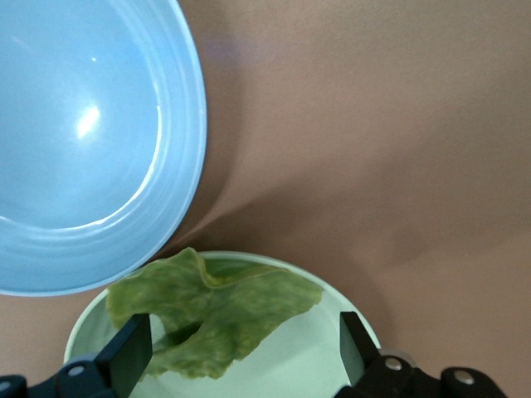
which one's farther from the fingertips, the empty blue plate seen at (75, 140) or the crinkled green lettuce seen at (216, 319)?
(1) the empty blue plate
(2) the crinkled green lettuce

1

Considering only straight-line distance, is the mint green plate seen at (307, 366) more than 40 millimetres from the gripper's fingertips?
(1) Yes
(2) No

1

